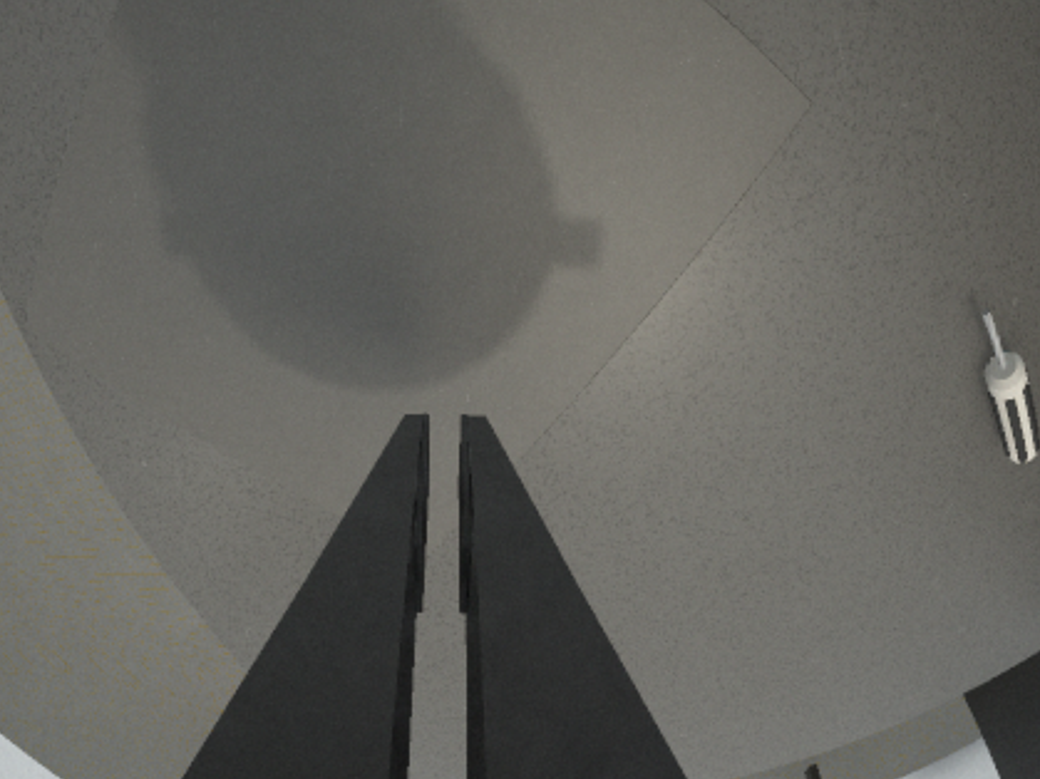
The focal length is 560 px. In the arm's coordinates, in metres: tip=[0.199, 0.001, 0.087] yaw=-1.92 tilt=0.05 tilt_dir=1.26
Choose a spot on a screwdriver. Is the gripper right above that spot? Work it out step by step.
Screwdriver: at (1011, 400)
Spot straight below the gripper: (453, 369)
Offset right in the picture ≈ 0.225 m
Offset up in the picture ≈ -0.005 m
Picture right, in the arm's axes = (cos(yaw), sin(yaw)) = (cos(-1.92), sin(-1.92)) = (-0.342, -0.940)
Picture up, in the arm's axes = (-sin(yaw), cos(yaw)) = (0.940, -0.342)
Move = offset right * picture right + offset up * picture up = 0.225 * (-0.342, -0.940) + (-0.005) * (0.940, -0.342) = (-0.082, -0.210) m
New position = tip + move = (0.199, 0.001) + (-0.082, -0.210) = (0.117, -0.209) m
Distance to move = sqrt((-0.082)^2 + (-0.210)^2) = 0.225 m
Lined up (within 0.02 m)? 0.225 >= 0.02, so no
